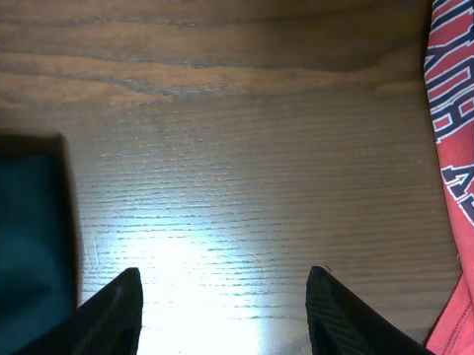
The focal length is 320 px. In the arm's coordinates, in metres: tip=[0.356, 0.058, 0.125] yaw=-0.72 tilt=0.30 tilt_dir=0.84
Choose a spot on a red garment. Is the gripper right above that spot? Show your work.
Red garment: pixel (470, 331)
Spot straight below the gripper: (223, 200)
Offset right in the picture ~ 0.189 m
Offset up in the picture ~ -0.102 m
Picture right, in the arm's axes = (cos(yaw), sin(yaw)) = (cos(-0.72), sin(-0.72)) = (0.752, -0.659)
Picture up, in the arm's axes = (-sin(yaw), cos(yaw)) = (0.659, 0.752)
Move = offset right * picture right + offset up * picture up = 0.189 * (0.752, -0.659) + (-0.102) * (0.659, 0.752) = (0.075, -0.201) m
Goal = tip + move = (0.356, 0.058) + (0.075, -0.201) = (0.431, -0.143) m
Distance to move = sqrt(0.075**2 + (-0.201)**2) = 0.215 m
Lined up (within 0.02 m)? 0.215 >= 0.02, so no
